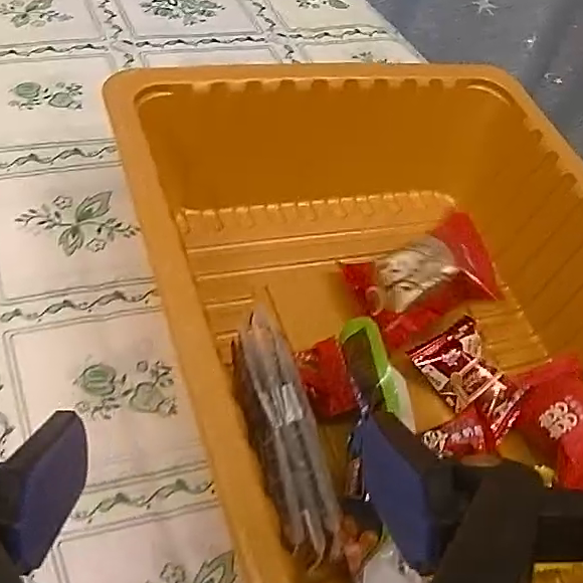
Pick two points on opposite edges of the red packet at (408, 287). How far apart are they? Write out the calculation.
True span ≈ 6.2 cm
Edges: (362, 309), (487, 251)
Span in the image = √((487 - 362)² + (309 - 251)²) = 138 px
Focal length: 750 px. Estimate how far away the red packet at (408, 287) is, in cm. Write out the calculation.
Depth = focal length × true span / span in the image = 750 × 6.2 / 138 = 33.7 cm
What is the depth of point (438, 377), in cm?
30.0
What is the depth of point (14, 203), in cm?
33.5
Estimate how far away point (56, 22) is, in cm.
43.2
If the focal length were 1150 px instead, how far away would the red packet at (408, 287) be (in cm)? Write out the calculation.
Depth = focal length × true span / span in the image = 1150 × 6.2 / 138 = 51.7 cm
